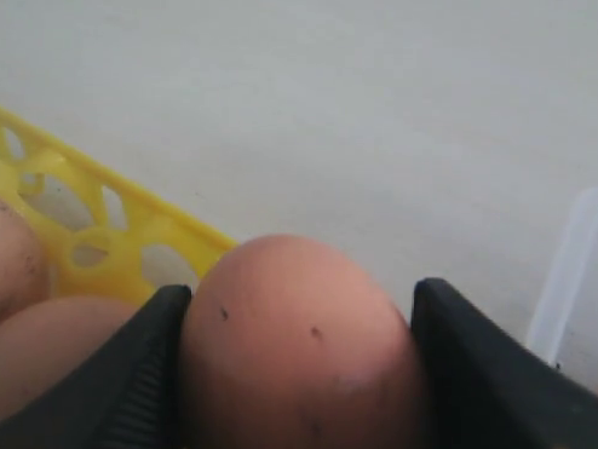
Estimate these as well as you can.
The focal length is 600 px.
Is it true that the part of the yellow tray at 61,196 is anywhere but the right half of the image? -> yes
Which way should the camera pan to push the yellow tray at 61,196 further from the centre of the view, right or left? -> right
